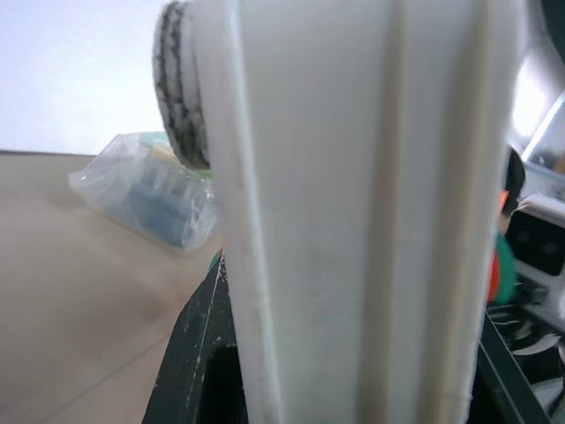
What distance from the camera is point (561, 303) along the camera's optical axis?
0.213m

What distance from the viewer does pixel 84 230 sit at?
454 mm

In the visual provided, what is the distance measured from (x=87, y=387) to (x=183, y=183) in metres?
0.277

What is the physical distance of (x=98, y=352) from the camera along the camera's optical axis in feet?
0.987

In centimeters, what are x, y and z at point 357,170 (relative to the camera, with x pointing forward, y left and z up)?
(5.3, -1.1, 0.7)

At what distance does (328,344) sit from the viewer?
0.060 m

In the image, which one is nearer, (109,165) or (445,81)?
(445,81)

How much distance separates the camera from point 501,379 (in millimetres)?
62

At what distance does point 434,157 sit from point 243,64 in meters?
0.032

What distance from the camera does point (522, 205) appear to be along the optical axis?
233 millimetres

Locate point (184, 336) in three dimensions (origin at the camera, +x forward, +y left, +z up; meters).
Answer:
(0.064, 0.018, -0.023)

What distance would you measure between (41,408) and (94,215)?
301mm

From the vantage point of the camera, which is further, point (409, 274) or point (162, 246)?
point (162, 246)

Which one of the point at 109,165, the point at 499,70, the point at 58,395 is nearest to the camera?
the point at 499,70

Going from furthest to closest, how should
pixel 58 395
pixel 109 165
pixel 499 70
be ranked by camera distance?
1. pixel 109 165
2. pixel 58 395
3. pixel 499 70

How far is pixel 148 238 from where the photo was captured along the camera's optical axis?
493mm

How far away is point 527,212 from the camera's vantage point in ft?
0.745

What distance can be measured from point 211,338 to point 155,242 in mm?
463

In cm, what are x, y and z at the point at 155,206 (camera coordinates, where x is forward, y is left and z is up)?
(48.2, 17.7, 0.9)

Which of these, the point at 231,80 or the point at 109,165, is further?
the point at 109,165

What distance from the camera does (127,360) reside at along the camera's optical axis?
307 mm
